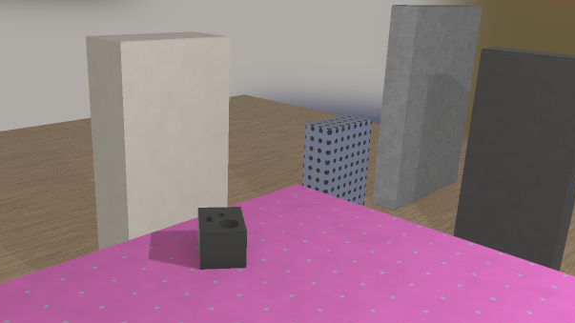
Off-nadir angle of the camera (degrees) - 73 deg
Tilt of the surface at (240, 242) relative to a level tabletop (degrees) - 90 deg
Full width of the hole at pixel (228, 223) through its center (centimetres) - 3.9 cm
